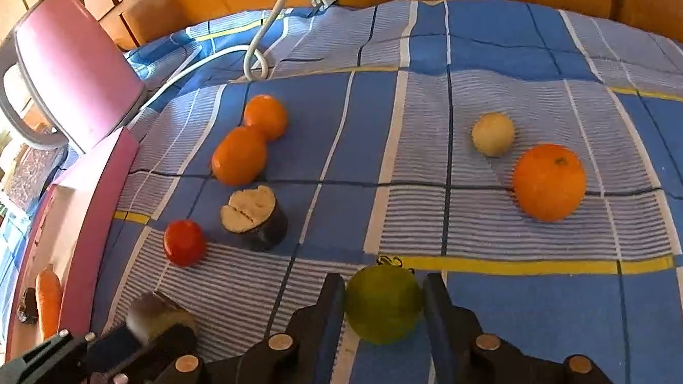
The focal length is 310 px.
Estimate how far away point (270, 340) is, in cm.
7.6
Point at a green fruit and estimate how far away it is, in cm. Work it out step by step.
Pixel: (385, 310)
Edges: (349, 326), (416, 280)
Span in pixels = sqrt((416 - 349)^2 + (326 - 280)^2) = 81 px
Actual span ≈ 3.3 cm
Depth = focal length * actual span / span in pixels = 310 * 3.3 / 81 = 12.6 cm
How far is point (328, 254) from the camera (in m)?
0.161
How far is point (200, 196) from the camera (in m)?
0.201
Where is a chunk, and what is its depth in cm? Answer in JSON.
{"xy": [158, 320], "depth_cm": 11.2}
